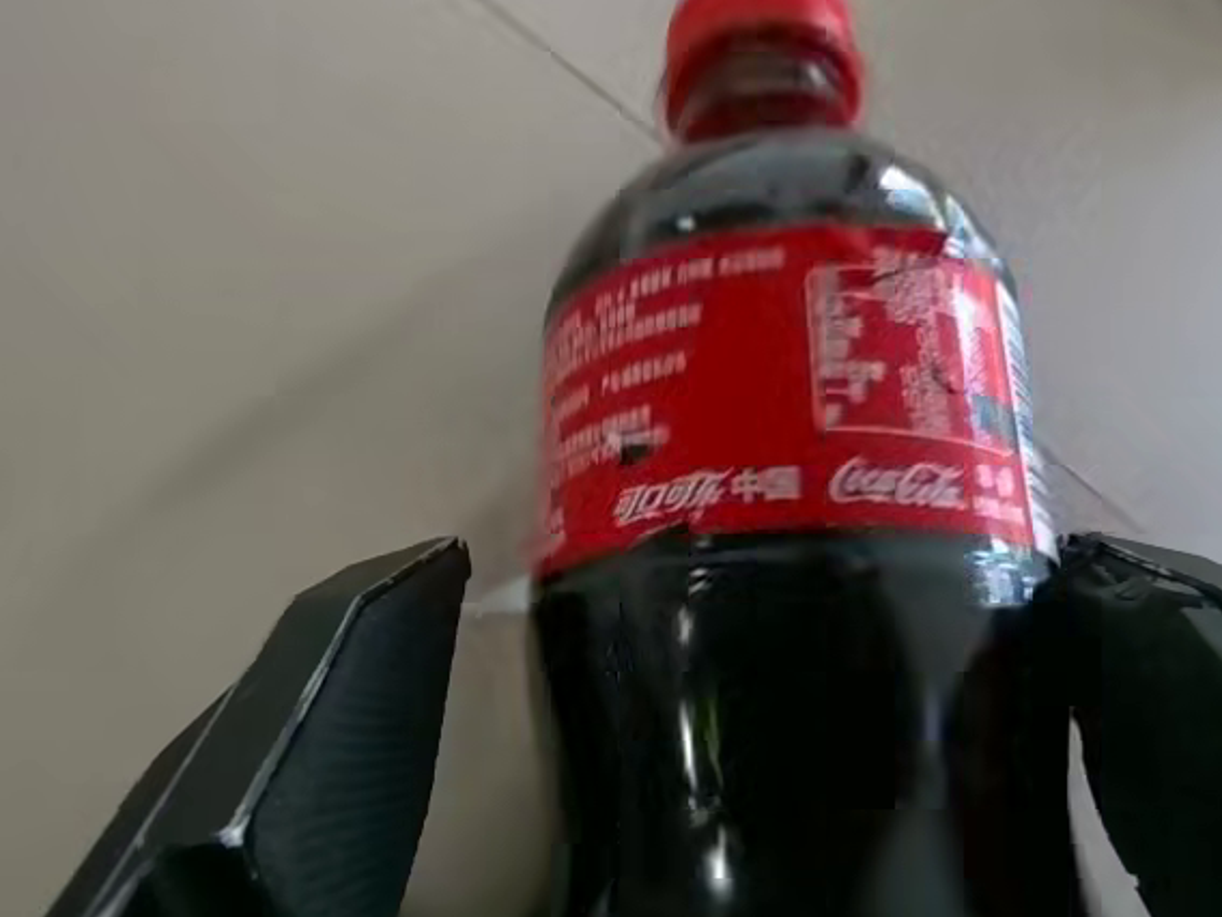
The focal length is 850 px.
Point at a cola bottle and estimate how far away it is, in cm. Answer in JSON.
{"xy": [801, 543], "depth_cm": 7.5}
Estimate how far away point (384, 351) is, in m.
0.131
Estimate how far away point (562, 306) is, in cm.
9.7
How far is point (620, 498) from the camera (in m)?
0.082
